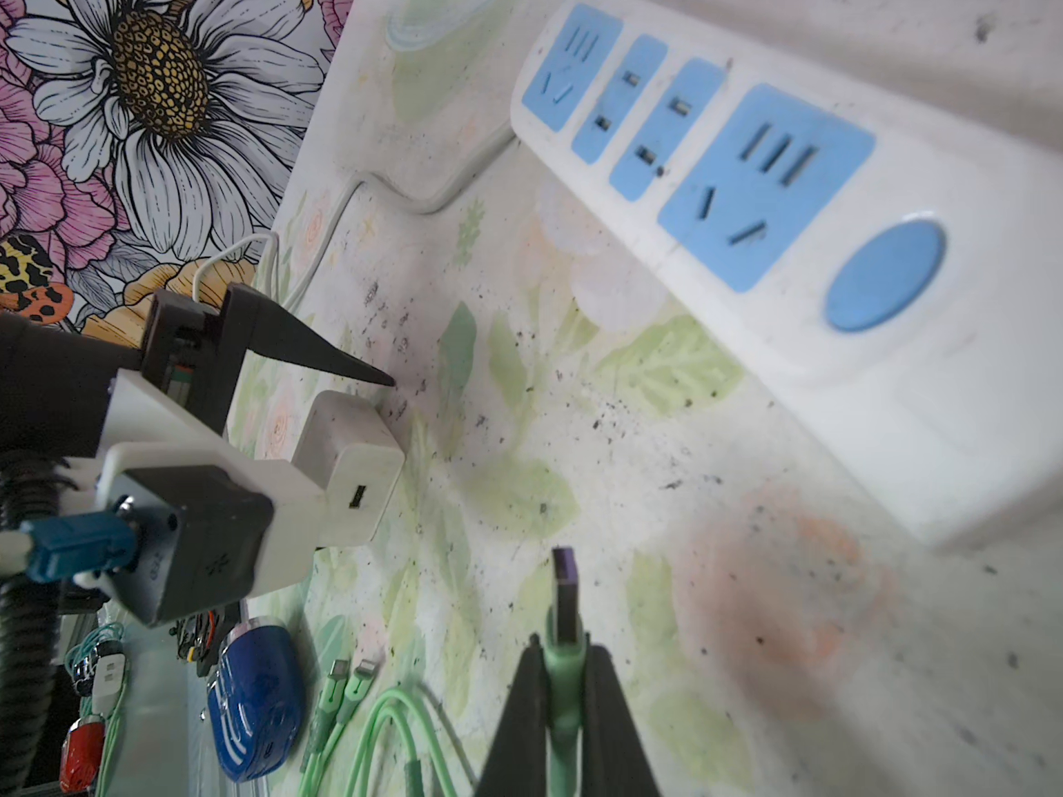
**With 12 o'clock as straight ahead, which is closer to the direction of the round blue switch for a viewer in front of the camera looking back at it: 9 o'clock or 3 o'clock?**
9 o'clock.

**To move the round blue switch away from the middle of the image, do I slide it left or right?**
Right.

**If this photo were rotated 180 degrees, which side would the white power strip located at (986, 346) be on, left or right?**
Left.

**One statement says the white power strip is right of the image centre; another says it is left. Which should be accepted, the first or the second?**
The first.

